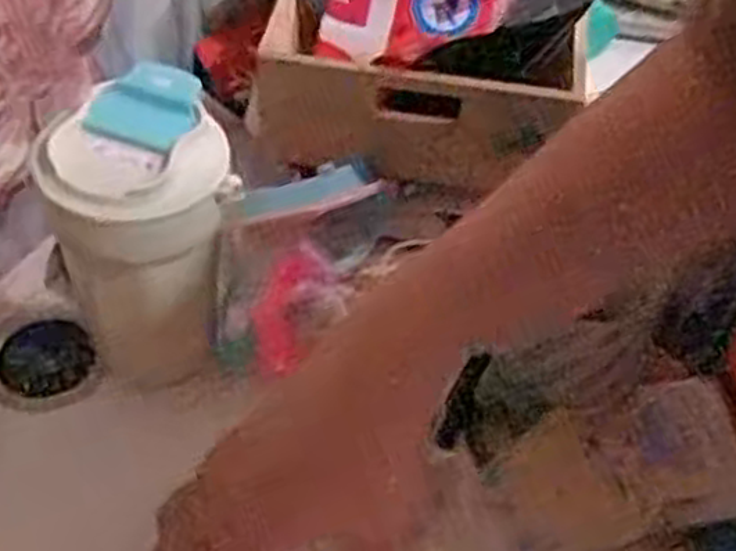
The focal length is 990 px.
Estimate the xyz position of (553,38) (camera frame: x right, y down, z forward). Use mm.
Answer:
(111, -141, 586)

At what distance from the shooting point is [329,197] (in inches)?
22.57

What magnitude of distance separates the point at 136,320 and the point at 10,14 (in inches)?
6.90

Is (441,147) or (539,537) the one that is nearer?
(539,537)

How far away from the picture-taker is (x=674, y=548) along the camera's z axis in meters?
0.491

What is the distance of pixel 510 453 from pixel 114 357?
0.226m

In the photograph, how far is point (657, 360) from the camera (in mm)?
524

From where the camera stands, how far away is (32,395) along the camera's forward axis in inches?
21.59

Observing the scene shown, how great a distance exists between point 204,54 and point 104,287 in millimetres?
200

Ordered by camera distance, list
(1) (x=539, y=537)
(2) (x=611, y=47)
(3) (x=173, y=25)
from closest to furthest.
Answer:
(1) (x=539, y=537)
(3) (x=173, y=25)
(2) (x=611, y=47)

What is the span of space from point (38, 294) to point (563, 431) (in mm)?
319

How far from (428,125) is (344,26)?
3.67 inches

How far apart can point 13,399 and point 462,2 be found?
1.169 feet

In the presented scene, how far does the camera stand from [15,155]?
551 millimetres

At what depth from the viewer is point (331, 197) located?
1.879ft

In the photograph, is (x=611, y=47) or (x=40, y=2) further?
(x=611, y=47)

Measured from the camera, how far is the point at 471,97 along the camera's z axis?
0.571 meters

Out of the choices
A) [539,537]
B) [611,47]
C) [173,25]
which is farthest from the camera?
[611,47]

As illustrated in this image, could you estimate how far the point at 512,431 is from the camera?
0.520m

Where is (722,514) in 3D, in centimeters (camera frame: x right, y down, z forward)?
(18.0, 12.1, 49.6)

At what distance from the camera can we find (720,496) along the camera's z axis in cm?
49.9

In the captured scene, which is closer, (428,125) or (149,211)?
(149,211)

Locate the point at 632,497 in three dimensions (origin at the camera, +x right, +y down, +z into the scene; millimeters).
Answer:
(136, 114, 504)
